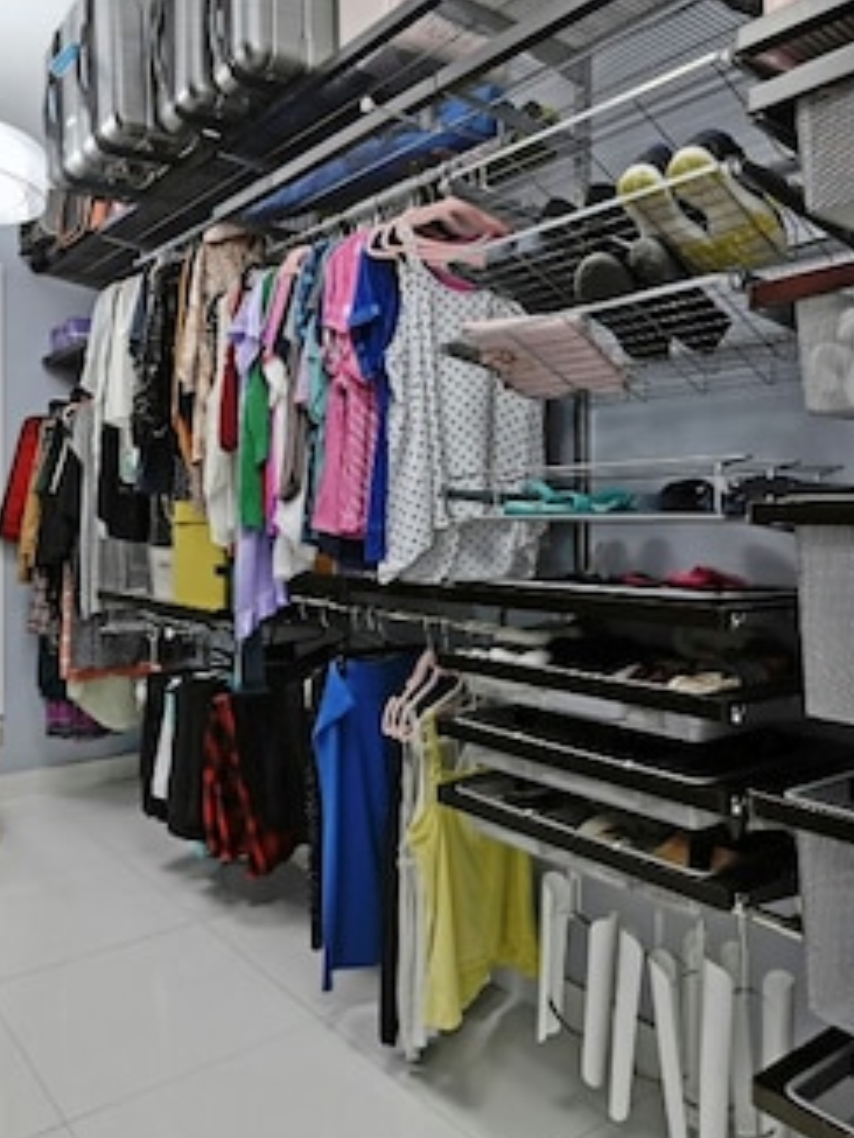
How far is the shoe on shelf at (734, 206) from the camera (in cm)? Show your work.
Endpoints: (688, 144), (767, 265)
True size ≈ 21.2 cm
Size in the image = √((767 − 688)² + (265 − 144)²) = 145 px
Focal length ≈ 850 px
Distance = focal length × true size ÷ size in the image = 850 × 21.2 ÷ 145 = 124.3 cm
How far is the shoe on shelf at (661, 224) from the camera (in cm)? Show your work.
Endpoints: (628, 166), (708, 272)
True size ≈ 20.3 cm
Size in the image = √((708 − 628)² + (272 − 166)²) = 133 px
Distance = focal length × true size ÷ size in the image = 850 × 20.3 ÷ 133 = 129.7 cm
